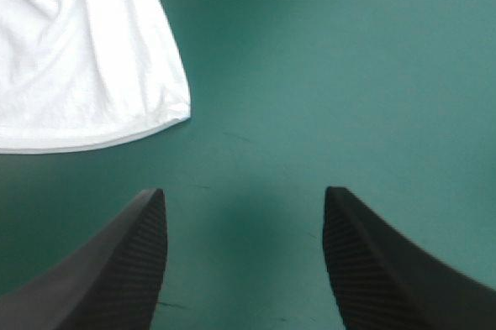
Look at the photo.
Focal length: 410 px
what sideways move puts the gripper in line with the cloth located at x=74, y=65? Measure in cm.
Probably 12.4 centimetres left.
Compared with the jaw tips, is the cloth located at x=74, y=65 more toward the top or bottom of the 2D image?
The cloth located at x=74, y=65 is closer to the top edge than the jaw tips.
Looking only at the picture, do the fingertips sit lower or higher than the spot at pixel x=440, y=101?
The fingertips are lower in the picture.
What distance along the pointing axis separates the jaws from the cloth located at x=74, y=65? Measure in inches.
About 8.0 inches, forward only.
